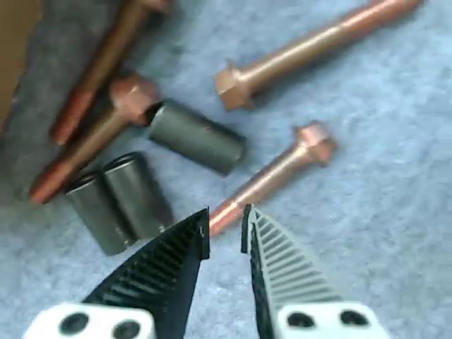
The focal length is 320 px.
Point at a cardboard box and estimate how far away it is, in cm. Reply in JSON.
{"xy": [19, 15], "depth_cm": 10.1}
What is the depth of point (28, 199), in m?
0.14
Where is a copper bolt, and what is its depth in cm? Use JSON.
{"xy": [314, 146], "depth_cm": 11.5}
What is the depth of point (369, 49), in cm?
11.3
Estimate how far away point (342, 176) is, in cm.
13.3
